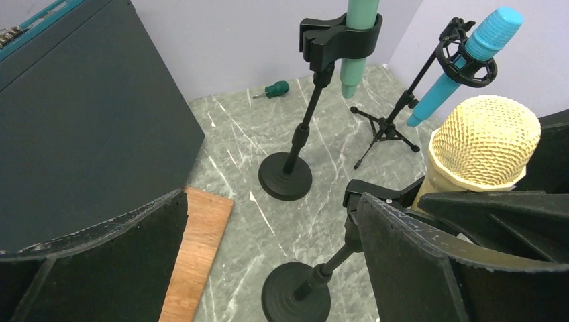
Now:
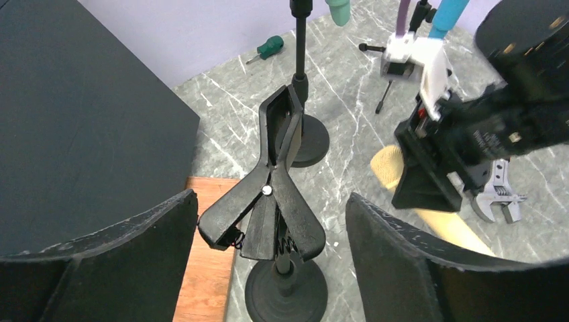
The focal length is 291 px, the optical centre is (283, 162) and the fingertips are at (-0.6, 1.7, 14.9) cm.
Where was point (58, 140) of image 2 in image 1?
[98, 134]
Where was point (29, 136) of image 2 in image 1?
[79, 127]
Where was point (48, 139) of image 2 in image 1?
[92, 131]
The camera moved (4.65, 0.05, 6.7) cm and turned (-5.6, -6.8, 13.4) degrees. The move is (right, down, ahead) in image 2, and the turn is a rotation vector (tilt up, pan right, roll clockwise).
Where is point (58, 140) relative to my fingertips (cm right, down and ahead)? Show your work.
Match in image 1: (98, 134)
Lens distortion: small
With the camera's turn undone = (98, 134) rotated by (5.6, 6.8, -13.4) degrees = (137, 145)
Shift in x = 137 - 58 = 79 px
Pixels from centre = 137 - 283 = -146 px
Depth = (focal length * move right - pixels from centre * move ahead) / shift = (291 * 4.65 - (-146) * 6.7) / 79 = (1353.15 - (-978.2)) / 79 = 2331.35 / 79 = 29.5 cm
Right of the camera ≈ -23.3 cm
Down from the camera ≈ -2.3 cm
From the fingertips = (right, down, depth) - fingertips = (-23.3, -2.3, 29.5) - (-0.6, 1.7, 14.9) = (-22.7, -4.0, 14.6) cm
Between the fingers? no
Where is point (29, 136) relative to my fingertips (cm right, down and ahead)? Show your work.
Match in image 1: (79, 127)
Lens distortion: small
With the camera's turn undone = (79, 127) rotated by (5.6, 6.8, -13.4) degrees = (120, 143)
Shift in x = 120 - 29 = 91 px
Pixels from centre = 120 - 283 = -163 px
Depth = (focal length * move right - pixels from centre * move ahead) / shift = (291 * 4.65 - (-163) * 6.7) / 91 = (1353.15 - (-1092.1)) / 91 = 2445.25 / 91 = 26.9 cm
Right of the camera ≈ -23.9 cm
Down from the camera ≈ -2.5 cm
From the fingertips = (right, down, depth) - fingertips = (-23.9, -2.5, 26.9) - (-0.6, 1.7, 14.9) = (-23.3, -4.2, 12.0) cm
Between the fingers? no
